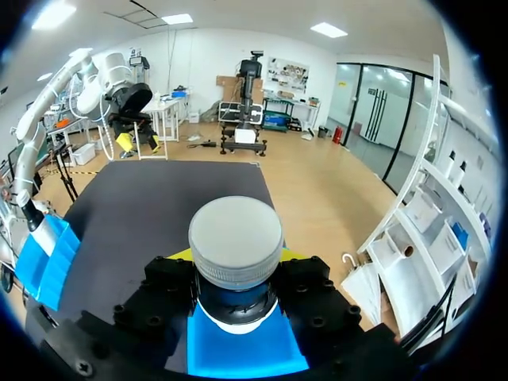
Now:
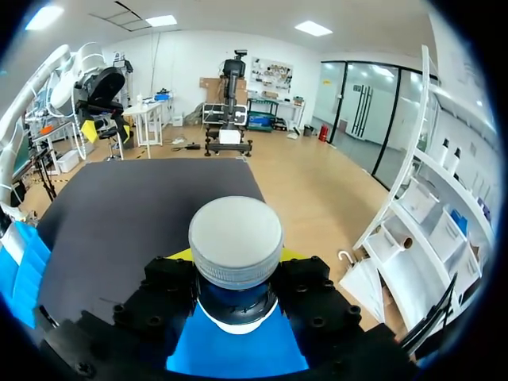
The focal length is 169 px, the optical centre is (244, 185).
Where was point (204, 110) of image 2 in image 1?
[220, 108]
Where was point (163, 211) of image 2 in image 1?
[184, 209]
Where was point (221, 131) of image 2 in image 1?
[236, 130]
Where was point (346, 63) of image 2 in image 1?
[361, 65]
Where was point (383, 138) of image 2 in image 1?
[396, 143]
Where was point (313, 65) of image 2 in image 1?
[329, 66]
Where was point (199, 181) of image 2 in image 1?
[216, 184]
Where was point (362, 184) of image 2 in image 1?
[372, 188]
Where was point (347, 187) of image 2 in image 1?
[357, 191]
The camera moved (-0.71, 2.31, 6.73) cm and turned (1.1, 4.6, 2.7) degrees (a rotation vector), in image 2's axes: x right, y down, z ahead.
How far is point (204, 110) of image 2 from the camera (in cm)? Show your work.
In image 1: (220, 108)
Lens distortion: too large to triangulate
Depth ~ 318.4 cm
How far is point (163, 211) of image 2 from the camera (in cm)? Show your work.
In image 1: (184, 209)
Lens distortion: too large to triangulate
Depth ~ 35.0 cm
